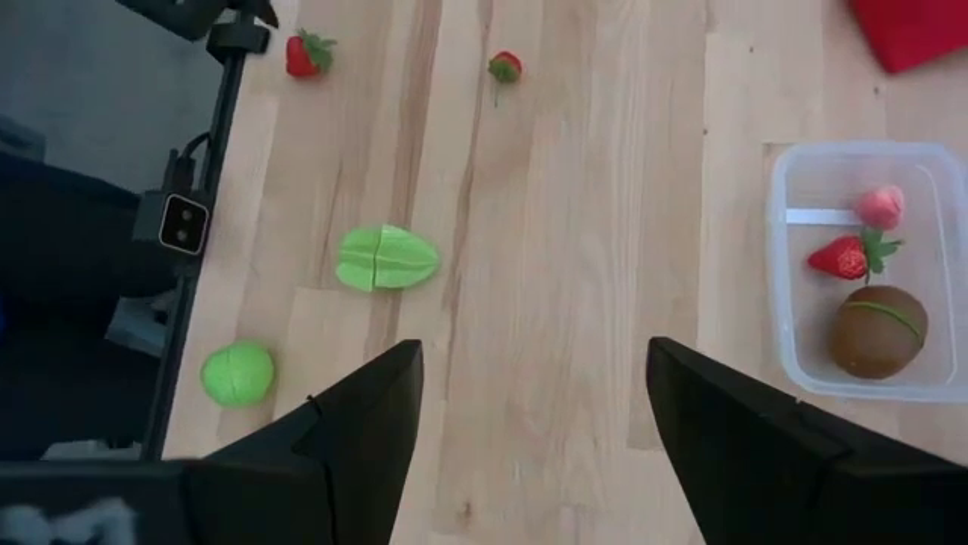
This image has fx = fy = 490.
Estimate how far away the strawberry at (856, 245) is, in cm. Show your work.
True size ~ 3.9 cm
Opposite edges: (845, 278), (863, 228)
Size in pixels = sqrt((863 - 845)**2 + (278 - 228)**2) = 53 px
Distance from the camera = focal length * true size / size in pixels = 490 * 3.9 / 53 = 36.1 cm
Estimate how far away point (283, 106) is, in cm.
44.8
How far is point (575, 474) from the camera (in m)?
0.364
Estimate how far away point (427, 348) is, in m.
0.393
